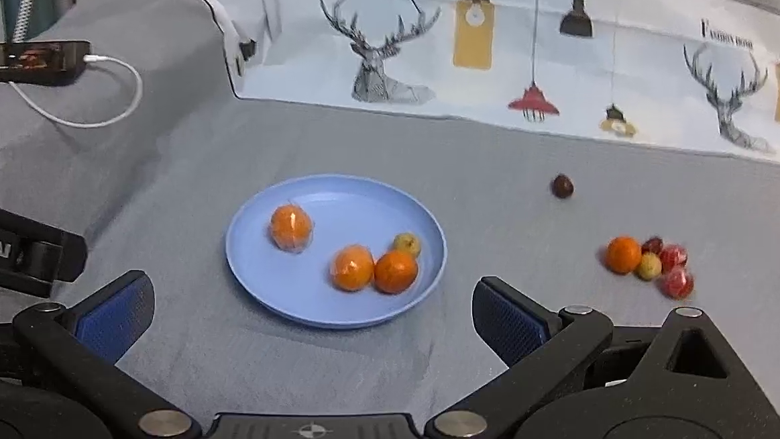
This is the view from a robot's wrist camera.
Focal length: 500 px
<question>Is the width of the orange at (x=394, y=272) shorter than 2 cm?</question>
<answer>nope</answer>
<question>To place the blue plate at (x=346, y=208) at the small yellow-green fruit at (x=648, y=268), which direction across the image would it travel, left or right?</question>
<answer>right</answer>
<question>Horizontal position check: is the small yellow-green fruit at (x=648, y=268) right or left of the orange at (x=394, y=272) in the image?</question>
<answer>right</answer>
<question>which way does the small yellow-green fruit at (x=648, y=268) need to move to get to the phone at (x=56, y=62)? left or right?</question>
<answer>left</answer>
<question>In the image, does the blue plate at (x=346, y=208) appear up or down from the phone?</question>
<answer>down</answer>
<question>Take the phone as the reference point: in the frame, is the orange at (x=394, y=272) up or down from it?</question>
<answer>down</answer>
